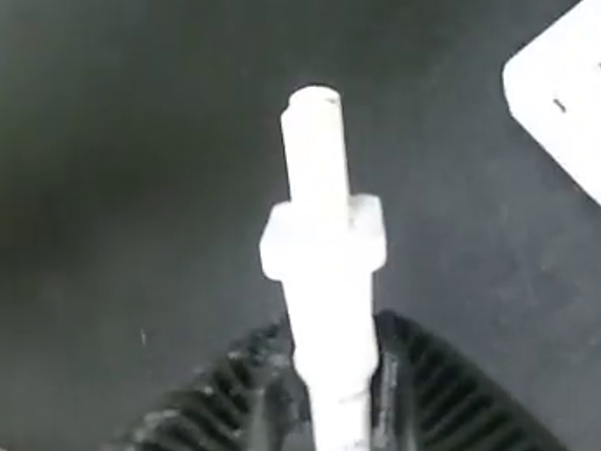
[request] how far the white plug seen at 317,236 from the black table seen at 105,2
In mm, please. Format: JSON
[reply] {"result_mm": 105}
[request] how far the spot at 325,120 from the spot at 325,288
In mm, please. Format: JSON
[reply] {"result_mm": 24}
[request] how far the spot at 577,219 from the spot at 301,193
In mm, please. Format: JSON
[reply] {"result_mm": 110}
